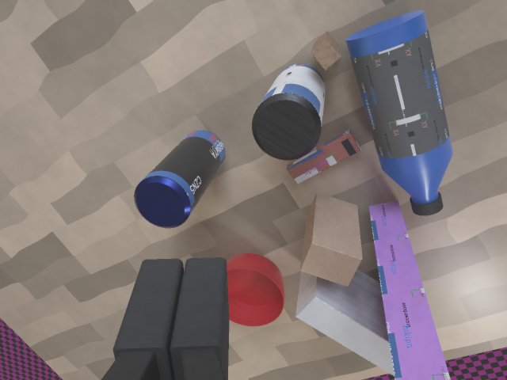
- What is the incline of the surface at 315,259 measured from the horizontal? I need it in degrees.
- about 0°
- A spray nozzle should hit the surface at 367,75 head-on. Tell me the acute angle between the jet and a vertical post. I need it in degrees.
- about 46°
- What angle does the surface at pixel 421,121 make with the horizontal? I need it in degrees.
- about 15°
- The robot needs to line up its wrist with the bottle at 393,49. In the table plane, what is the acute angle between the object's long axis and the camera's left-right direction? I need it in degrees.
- about 68°
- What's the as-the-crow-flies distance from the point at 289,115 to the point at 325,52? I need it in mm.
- about 76 mm
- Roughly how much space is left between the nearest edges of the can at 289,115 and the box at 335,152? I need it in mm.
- about 38 mm
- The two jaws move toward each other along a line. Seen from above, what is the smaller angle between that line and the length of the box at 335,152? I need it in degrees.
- about 35°
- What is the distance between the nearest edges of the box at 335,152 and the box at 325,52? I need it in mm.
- about 78 mm
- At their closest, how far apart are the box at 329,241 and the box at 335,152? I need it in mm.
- about 24 mm
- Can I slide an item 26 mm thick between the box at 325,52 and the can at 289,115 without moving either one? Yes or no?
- no
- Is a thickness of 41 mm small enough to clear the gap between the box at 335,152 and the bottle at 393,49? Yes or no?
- no
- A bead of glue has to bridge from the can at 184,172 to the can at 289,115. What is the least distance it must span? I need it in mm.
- about 79 mm
